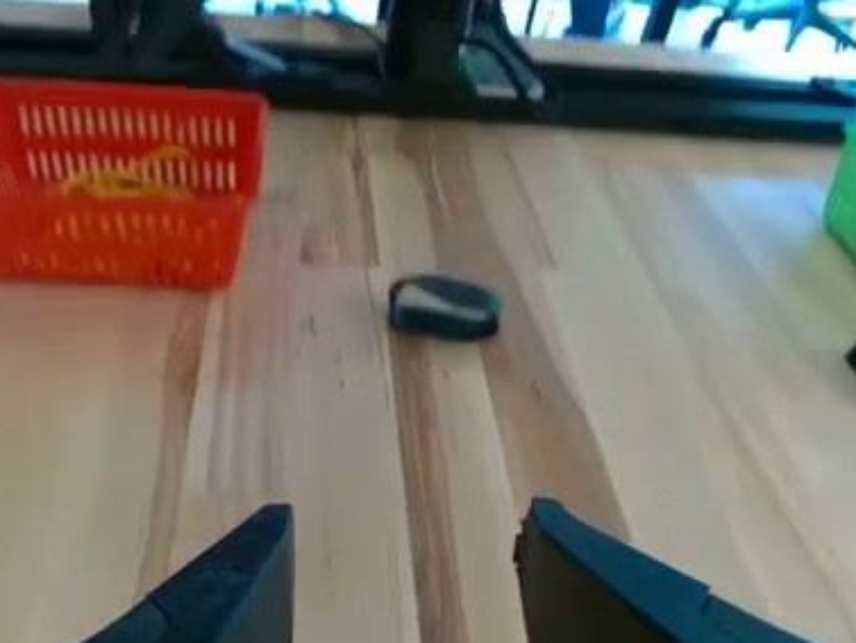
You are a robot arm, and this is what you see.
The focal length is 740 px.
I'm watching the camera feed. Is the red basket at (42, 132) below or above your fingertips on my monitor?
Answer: Above.
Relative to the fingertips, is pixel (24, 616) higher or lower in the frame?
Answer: Lower.
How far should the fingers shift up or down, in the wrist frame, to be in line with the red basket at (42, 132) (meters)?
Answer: Up 0.056 m.
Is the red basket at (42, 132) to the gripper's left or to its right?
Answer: Left.
